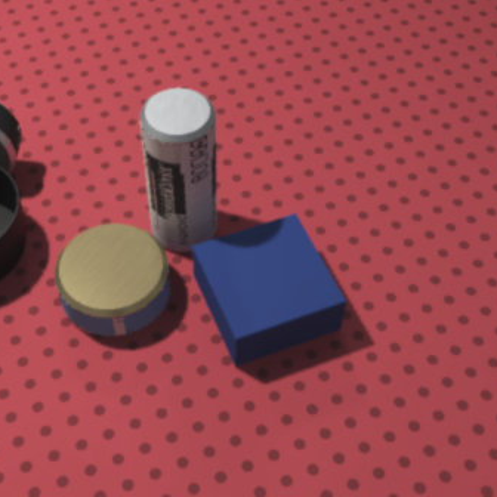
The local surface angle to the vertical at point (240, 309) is 90 deg.
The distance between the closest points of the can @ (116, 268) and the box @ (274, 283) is 19mm.
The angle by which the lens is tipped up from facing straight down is 36 deg.
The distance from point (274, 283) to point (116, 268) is 117mm.
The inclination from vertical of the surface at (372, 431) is 90 deg.
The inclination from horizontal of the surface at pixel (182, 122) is 0 deg.
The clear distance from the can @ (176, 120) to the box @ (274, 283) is 20mm.
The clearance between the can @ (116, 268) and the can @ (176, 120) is 11mm.
